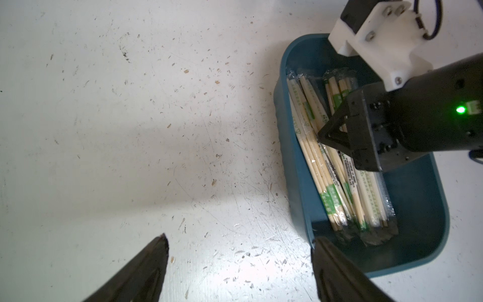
The left/right gap between the gripper fingers and the smooth plastic tray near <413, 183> measures 21.0 centimeters to the right.
Counting only the direction the gripper points, the smooth plastic tray is ahead of the jaw tips by 10.3 centimeters.
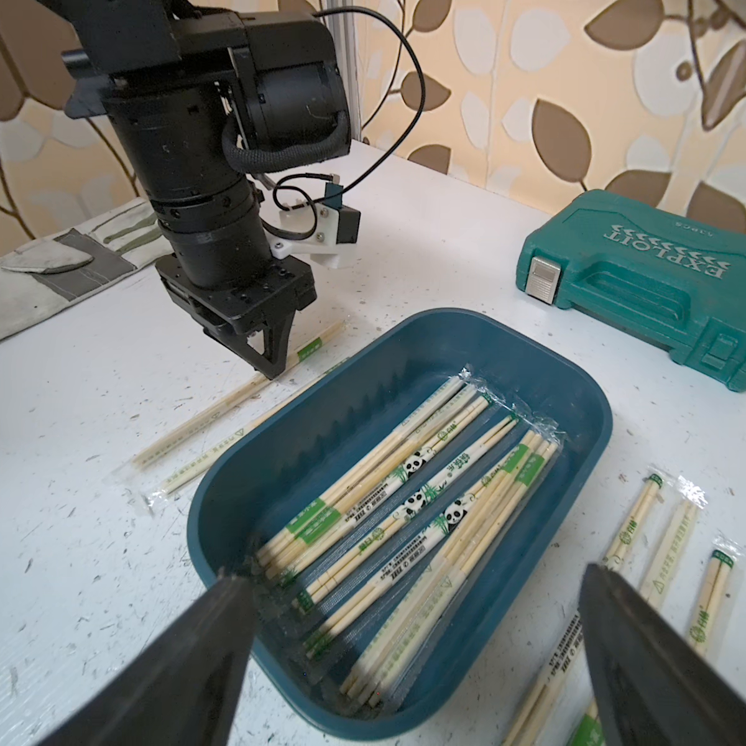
The left/right gap between the gripper fingers and the green tool case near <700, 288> measures 27.1 centimeters to the right.
Counting only the direction the gripper points, the smooth plastic tray near <298, 452> is ahead of the jaw tips by 17.0 centimeters.
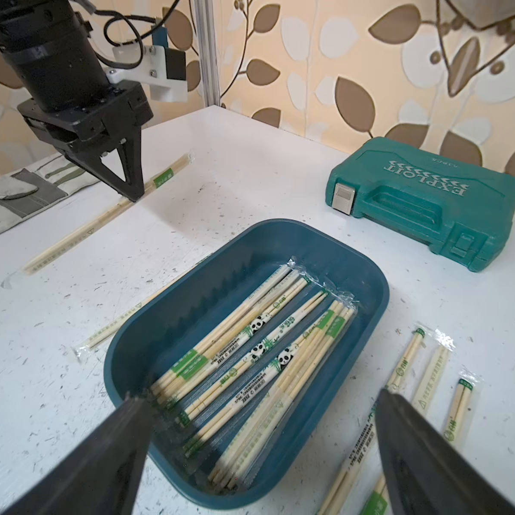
The left/right gap between the gripper fingers and the green tool case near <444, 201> measures 26.1 centimeters to the right.
Counting only the direction the gripper points, the green tool case is ahead of the jaw tips by 33.3 centimeters.
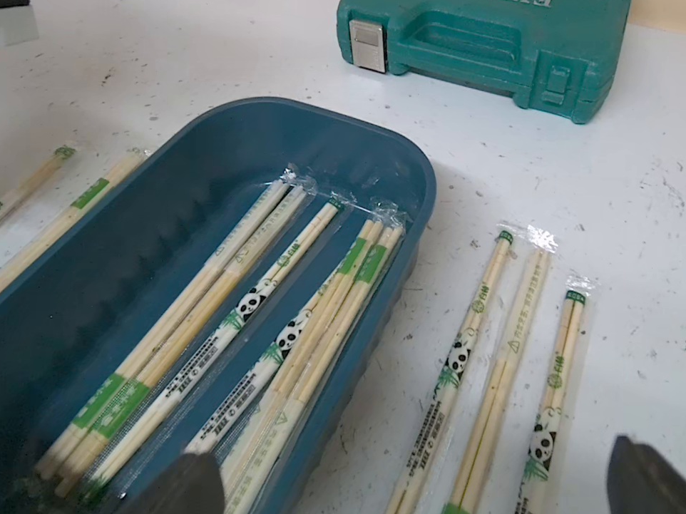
The left/right gap between the gripper fingers and the smooth plastic tray near <3, 388> measures 19.4 centimeters to the left.
Counting only the direction the gripper points, the green tool case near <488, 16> is ahead of the jaw tips by 38.4 centimeters.
